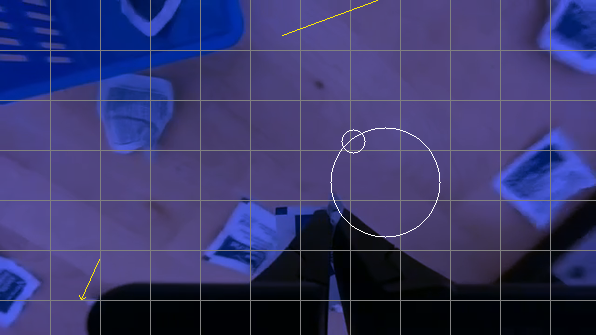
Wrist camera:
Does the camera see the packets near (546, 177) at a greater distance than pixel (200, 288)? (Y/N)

Y

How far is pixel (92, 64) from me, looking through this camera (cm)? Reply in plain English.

The scene depth at pixel (92, 64) is 16.8 centimeters.

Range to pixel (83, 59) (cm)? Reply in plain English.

Looking through the camera, pixel (83, 59) is about 16.7 centimeters away.

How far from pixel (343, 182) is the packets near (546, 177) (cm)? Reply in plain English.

The distance from the packets near (546, 177) to pixel (343, 182) is 13.5 centimeters.

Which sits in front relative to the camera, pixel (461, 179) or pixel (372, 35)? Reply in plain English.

Comparing how far pixel (461, 179) and pixel (372, 35) are from the camera, the nearer is pixel (372, 35).

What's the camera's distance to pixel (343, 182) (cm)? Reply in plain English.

Pixel (343, 182) appears at a camera distance of 19.5 centimeters.

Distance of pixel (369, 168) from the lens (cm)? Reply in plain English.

From the lens, pixel (369, 168) is about 19.3 centimeters away.

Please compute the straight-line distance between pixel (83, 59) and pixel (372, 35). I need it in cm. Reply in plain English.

The distance from pixel (83, 59) to pixel (372, 35) is 16.3 centimeters.

